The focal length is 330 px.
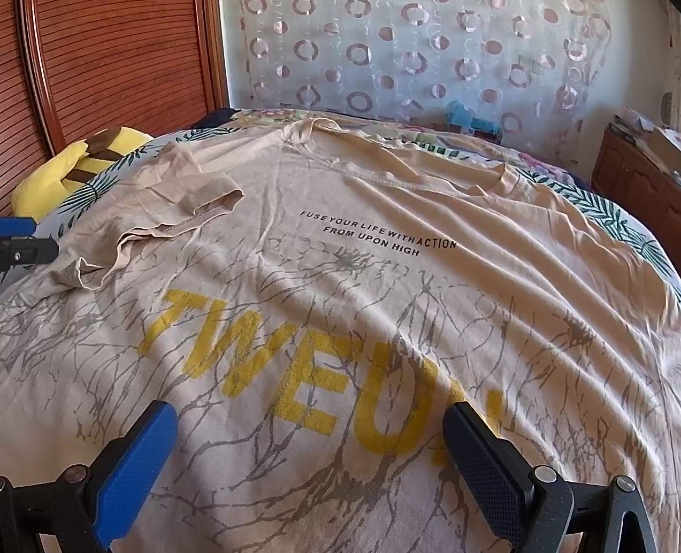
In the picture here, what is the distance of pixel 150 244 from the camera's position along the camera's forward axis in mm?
205

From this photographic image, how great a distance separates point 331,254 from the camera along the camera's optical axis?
0.662 ft

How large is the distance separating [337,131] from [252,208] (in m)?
0.17

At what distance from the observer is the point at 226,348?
147 mm

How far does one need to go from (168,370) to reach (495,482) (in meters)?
0.14

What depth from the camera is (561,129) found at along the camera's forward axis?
1521mm

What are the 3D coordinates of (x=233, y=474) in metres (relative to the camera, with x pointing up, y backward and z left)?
(-0.072, -0.102, 0.039)

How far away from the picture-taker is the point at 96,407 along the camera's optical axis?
0.11 m

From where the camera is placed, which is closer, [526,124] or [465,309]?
[465,309]

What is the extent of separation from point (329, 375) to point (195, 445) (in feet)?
0.21

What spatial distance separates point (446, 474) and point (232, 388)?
0.312 ft

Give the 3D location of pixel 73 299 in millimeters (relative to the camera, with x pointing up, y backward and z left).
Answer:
(-10, -164, 171)

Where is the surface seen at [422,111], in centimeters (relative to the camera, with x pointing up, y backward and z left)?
(99.4, -178.7, -50.5)

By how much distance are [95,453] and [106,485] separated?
2.81 inches

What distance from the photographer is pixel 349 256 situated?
0.657 ft

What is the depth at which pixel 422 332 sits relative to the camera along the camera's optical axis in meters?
0.16

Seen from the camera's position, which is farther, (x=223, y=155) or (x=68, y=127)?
(x=68, y=127)

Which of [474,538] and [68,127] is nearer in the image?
[474,538]

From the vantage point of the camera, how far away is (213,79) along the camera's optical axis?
1094mm

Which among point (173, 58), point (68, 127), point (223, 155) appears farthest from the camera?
point (173, 58)

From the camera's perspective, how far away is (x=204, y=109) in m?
1.10

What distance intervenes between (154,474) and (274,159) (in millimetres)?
290

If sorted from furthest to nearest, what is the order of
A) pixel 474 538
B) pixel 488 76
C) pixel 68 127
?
pixel 488 76 > pixel 68 127 > pixel 474 538
